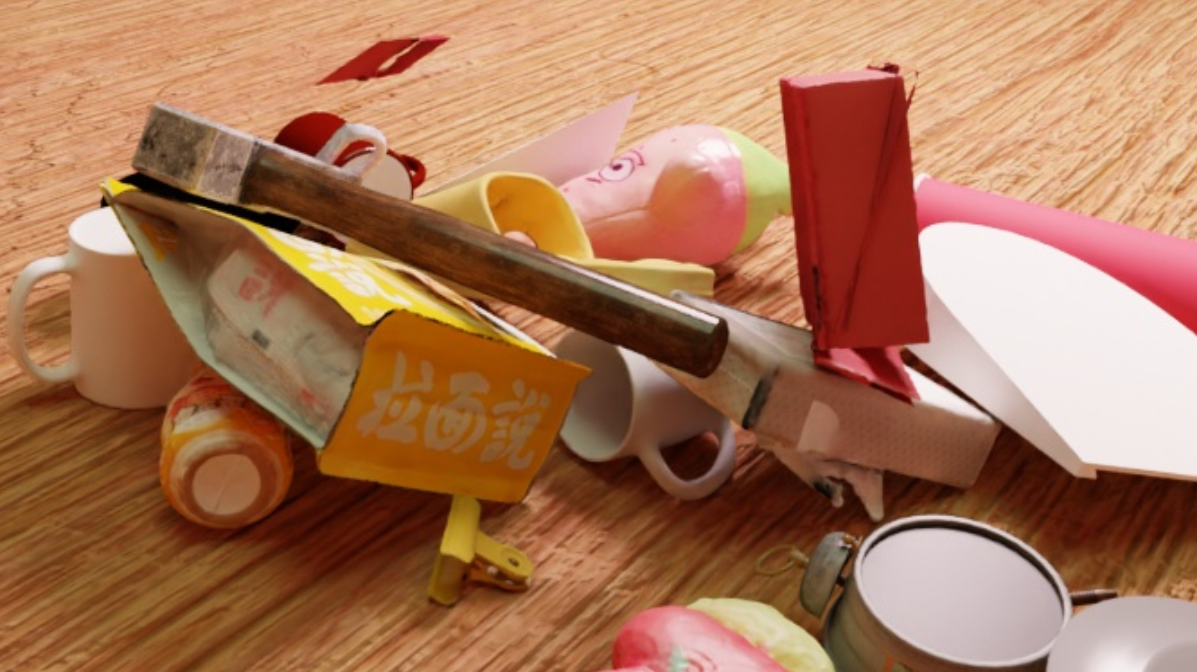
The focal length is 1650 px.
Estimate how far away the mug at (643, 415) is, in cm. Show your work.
Opposite edges: (553, 351), (733, 426)
True span ≈ 10.3 cm
Span in pixels = √((733 - 553)² + (426 - 351)²) = 195 px
Distance = focal length · true span / span in pixels = 1650 · 10.3 / 195 = 87.2 cm
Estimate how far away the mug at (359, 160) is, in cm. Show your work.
Opposite edges: (288, 122), (423, 183)
True span ≈ 10.2 cm
Span in pixels = √((423 - 288)² + (183 - 122)²) = 148 px
Distance = focal length · true span / span in pixels = 1650 · 10.2 / 148 = 113.7 cm
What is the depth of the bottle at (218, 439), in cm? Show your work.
Opposite edges: (209, 370), (209, 529)
True span ≈ 7.8 cm
Span in pixels = 529 - 370 = 159 px
Distance = focal length · true span / span in pixels = 1650 · 7.8 / 159 = 80.9 cm
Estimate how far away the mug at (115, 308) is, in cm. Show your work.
Opposite edges: (69, 225), (169, 401)
True span ≈ 11.0 cm
Span in pixels = √((169 - 69)² + (401 - 225)²) = 202 px
Distance = focal length · true span / span in pixels = 1650 · 11.0 / 202 = 89.9 cm
